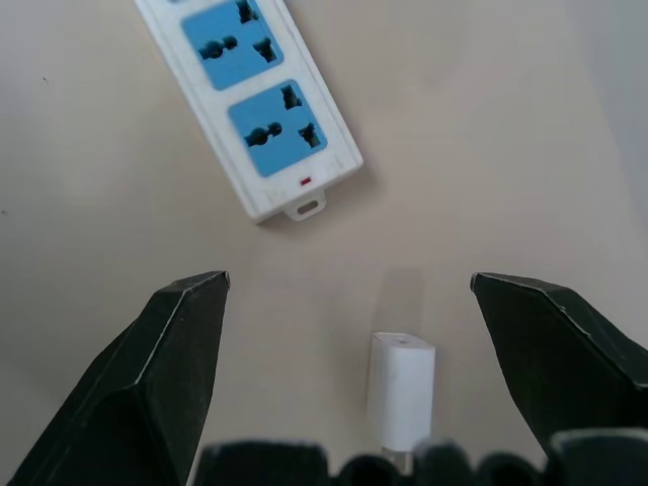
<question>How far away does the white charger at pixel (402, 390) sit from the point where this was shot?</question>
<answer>0.186 m.</answer>
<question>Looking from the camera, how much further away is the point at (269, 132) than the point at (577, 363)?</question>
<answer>0.108 m.</answer>
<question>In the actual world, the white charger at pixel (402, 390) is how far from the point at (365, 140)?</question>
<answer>0.127 m.</answer>
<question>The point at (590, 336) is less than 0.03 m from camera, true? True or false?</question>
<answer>False.</answer>
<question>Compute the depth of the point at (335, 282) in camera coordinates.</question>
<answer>0.210 m.</answer>
